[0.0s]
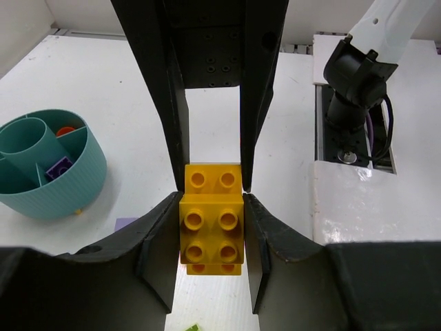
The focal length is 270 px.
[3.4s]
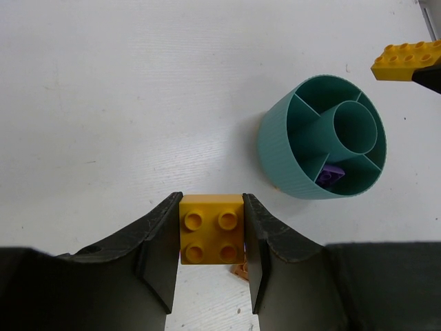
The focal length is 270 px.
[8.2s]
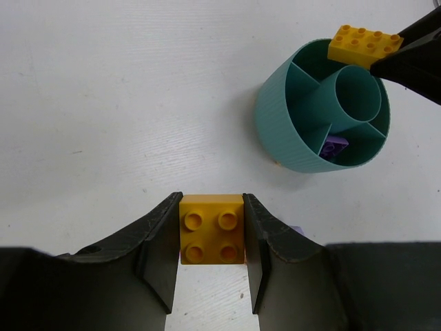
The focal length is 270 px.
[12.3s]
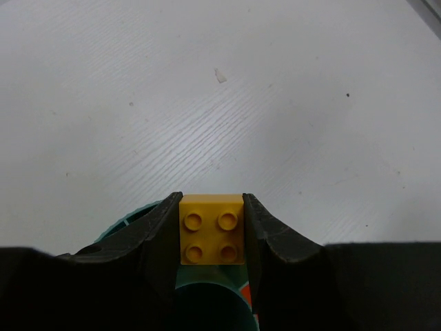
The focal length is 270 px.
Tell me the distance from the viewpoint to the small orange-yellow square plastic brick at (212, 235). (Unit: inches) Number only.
5.1
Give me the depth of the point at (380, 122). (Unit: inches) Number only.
12.1
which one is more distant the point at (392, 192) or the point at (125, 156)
point at (392, 192)
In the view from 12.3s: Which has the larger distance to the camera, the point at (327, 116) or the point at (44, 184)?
point at (327, 116)
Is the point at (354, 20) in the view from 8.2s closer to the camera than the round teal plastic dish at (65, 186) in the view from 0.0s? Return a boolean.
False
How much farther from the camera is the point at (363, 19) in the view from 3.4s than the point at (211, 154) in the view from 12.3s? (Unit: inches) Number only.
9.8
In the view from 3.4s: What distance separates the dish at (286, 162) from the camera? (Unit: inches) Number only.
11.9
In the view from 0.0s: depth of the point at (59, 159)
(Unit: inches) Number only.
14.6
